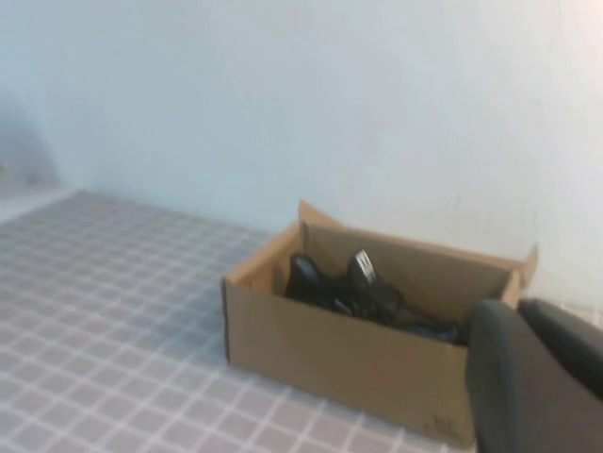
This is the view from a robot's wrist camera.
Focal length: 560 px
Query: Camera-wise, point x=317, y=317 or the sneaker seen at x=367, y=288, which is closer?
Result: point x=317, y=317
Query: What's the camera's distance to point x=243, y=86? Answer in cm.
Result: 101.7
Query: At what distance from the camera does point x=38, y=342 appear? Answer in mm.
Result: 781
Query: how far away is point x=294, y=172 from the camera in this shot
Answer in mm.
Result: 1046
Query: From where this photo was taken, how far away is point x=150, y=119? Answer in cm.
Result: 114.6
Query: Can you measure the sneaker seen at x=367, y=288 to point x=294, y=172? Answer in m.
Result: 0.363
